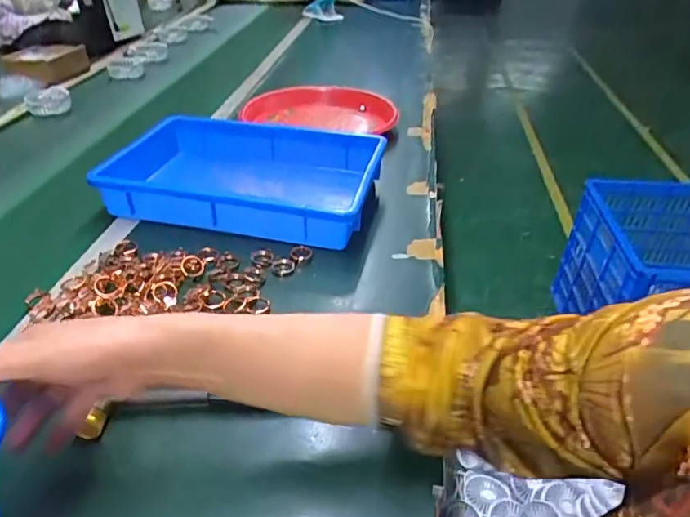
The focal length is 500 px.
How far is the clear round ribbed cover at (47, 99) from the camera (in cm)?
99.6
